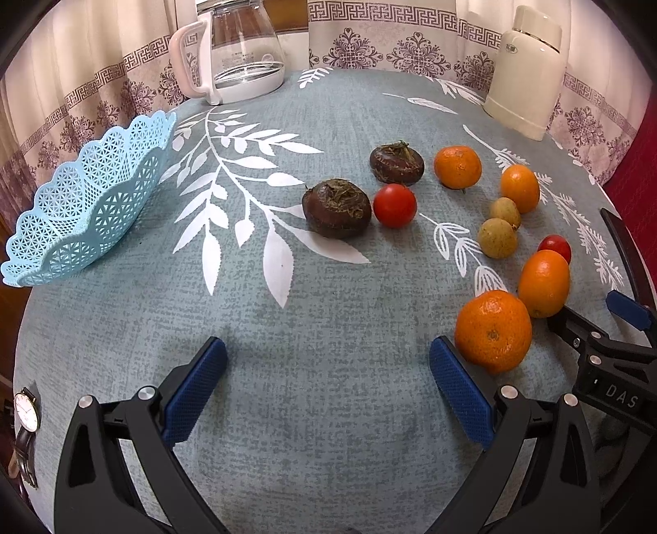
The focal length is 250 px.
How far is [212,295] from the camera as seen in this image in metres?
0.129

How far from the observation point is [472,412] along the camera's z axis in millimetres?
65

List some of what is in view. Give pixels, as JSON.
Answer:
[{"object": "glass jug", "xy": [242, 49]}, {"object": "pale blue lattice plastic basket", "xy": [82, 205]}]

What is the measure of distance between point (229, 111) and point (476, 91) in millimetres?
496

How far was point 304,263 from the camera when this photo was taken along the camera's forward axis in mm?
140

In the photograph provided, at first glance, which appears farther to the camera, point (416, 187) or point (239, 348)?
point (416, 187)

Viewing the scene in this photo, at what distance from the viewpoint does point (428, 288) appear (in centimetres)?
13.0

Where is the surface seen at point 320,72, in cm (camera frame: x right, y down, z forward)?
(-1.1, -38.1, 38.1)

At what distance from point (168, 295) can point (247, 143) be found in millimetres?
169

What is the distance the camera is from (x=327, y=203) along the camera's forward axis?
0.460ft

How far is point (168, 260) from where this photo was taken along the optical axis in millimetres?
144

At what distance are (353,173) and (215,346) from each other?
0.514ft

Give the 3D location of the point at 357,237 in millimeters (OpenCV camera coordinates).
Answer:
(19, -19, 151)

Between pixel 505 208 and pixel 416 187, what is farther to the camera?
pixel 416 187

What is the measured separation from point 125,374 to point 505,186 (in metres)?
0.292

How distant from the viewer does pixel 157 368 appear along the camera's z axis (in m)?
0.102

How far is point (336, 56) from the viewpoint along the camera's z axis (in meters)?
0.399

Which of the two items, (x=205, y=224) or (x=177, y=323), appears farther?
(x=205, y=224)
